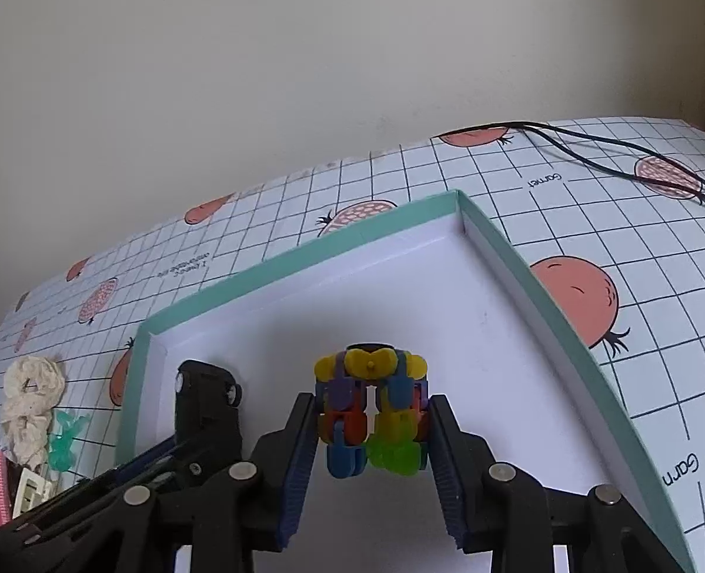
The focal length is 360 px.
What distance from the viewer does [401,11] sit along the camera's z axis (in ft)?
0.921

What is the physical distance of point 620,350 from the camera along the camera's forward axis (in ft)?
0.463

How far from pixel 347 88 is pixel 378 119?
0.048 m

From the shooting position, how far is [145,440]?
0.592 ft

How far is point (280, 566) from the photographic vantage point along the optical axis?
0.125 metres

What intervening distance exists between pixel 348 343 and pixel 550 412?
0.111 metres

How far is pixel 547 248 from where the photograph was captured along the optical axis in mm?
200

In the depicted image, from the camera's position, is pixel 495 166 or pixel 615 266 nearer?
pixel 615 266

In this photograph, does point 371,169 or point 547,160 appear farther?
point 371,169

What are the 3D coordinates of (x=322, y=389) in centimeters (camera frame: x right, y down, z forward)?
(-0.9, 3.2, 10.9)

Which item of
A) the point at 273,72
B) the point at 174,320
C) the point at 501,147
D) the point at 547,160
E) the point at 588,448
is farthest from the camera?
the point at 273,72

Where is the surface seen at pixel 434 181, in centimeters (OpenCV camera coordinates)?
(6.7, -8.7, 28.4)

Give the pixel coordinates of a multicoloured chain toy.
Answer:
(368, 410)

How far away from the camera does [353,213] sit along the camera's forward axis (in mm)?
288

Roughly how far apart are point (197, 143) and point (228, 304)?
25.1 centimetres

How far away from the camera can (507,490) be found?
0.064 m

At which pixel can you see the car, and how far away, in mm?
[204, 394], 163 mm

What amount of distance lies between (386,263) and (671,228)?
20.4 centimetres

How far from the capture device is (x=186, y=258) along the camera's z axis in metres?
0.339
